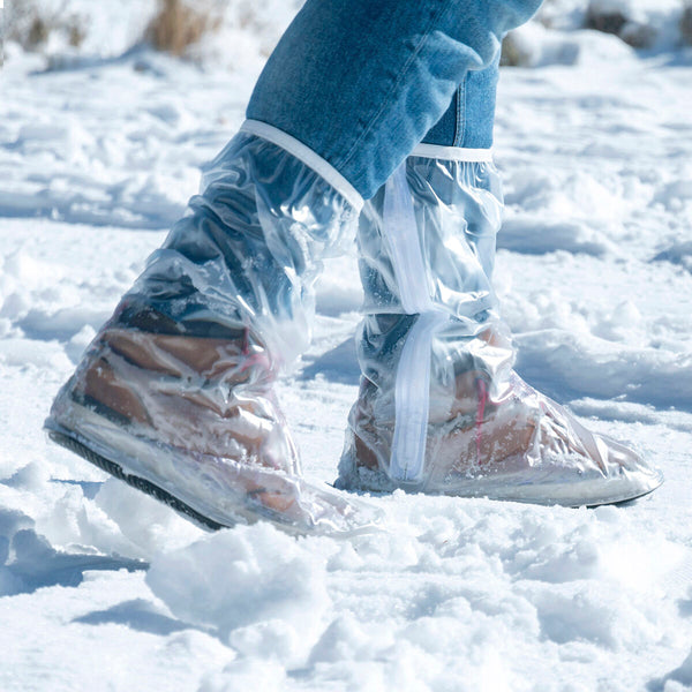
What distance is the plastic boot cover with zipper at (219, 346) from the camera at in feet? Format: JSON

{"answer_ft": 4.6}

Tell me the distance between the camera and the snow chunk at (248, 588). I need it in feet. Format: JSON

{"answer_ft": 4.1}

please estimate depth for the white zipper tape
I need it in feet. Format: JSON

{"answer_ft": 5.3}

